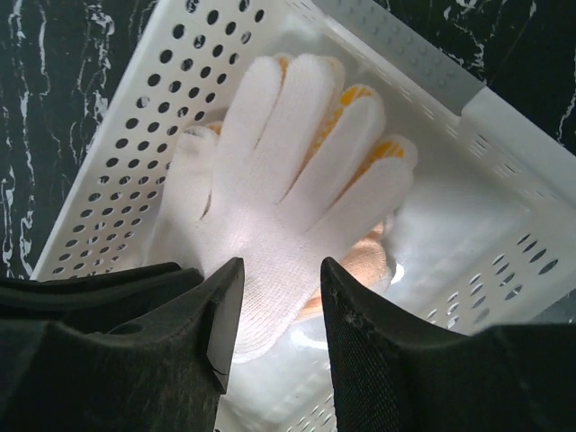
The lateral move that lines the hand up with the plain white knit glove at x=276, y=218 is 0.4 centimeters to the left.
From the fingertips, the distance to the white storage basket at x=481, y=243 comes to 12.0 centimeters.
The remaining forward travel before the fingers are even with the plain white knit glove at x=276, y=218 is 4.8 centimeters.
